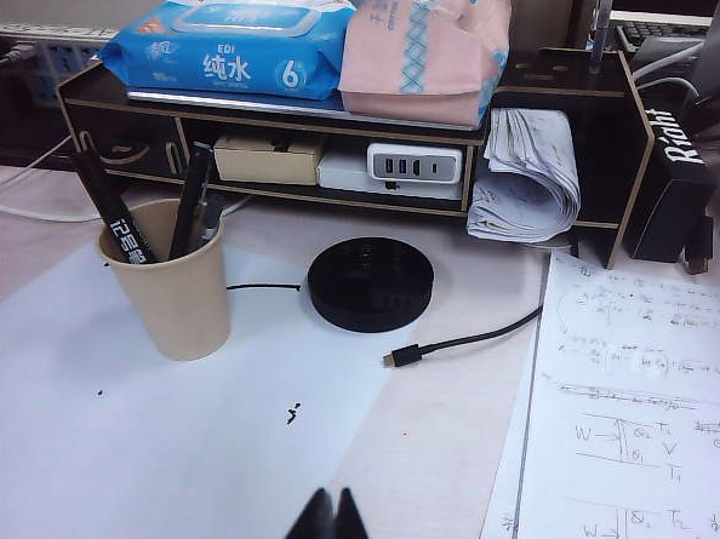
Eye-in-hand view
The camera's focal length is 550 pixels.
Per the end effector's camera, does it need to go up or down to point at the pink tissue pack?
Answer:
up
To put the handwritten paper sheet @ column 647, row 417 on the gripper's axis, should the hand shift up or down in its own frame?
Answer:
down
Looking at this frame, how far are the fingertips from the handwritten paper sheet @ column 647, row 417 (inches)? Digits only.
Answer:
12.4
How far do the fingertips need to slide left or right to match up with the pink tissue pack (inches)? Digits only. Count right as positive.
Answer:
1.2
